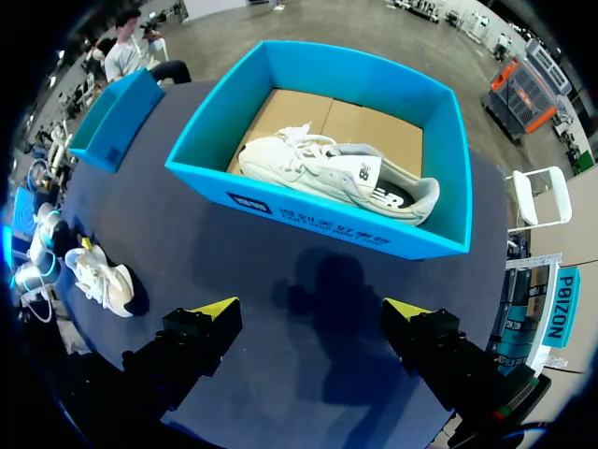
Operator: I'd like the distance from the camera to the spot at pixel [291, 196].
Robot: 0.18 metres
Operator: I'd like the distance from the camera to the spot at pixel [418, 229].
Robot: 0.17 metres
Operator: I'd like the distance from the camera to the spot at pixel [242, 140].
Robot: 0.34 metres
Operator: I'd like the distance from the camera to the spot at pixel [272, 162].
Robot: 0.25 metres
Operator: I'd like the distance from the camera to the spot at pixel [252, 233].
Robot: 0.31 metres
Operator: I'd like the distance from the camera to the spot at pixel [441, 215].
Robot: 0.24 metres
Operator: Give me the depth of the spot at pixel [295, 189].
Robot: 0.25 metres
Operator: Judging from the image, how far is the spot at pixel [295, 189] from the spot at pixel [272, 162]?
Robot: 0.05 metres
